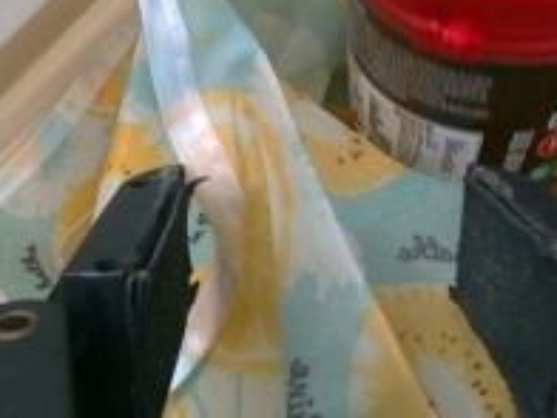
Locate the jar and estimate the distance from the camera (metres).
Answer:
[487, 41], 0.110 metres

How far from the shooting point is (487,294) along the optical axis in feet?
0.293

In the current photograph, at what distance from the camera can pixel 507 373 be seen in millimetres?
85

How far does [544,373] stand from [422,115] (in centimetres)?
7.1

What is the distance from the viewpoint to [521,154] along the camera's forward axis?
13.7 centimetres

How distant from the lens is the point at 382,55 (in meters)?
0.129

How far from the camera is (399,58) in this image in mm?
126

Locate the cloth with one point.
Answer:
(245, 169)

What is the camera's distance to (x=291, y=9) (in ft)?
0.609

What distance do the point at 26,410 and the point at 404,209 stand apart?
0.297ft

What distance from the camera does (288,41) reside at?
0.190 m

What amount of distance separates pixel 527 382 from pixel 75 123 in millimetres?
153

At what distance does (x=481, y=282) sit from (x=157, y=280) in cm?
4.6

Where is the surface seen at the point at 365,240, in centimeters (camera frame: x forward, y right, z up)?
(12.6, 1.8, -0.6)

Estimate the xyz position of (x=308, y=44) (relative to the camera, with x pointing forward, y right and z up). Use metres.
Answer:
(0.191, 0.009, 0.052)

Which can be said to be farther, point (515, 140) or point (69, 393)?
point (515, 140)

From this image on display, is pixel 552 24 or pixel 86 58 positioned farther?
pixel 86 58

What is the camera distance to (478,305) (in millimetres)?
93

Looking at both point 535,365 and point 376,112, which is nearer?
point 535,365
